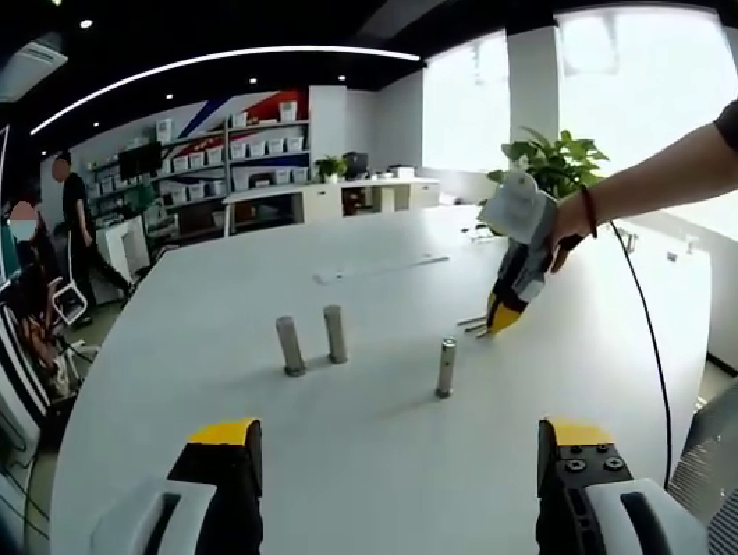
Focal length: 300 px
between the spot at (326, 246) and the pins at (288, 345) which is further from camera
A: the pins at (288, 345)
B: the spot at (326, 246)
B

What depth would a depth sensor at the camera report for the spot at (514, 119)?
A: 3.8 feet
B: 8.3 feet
B

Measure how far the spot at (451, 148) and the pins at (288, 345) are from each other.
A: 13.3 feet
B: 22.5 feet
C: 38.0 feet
A

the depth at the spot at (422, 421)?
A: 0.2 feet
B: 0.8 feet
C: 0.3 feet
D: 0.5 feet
B

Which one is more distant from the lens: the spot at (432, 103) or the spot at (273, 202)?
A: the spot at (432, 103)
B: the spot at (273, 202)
B

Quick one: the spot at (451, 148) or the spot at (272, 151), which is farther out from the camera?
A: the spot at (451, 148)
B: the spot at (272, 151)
B

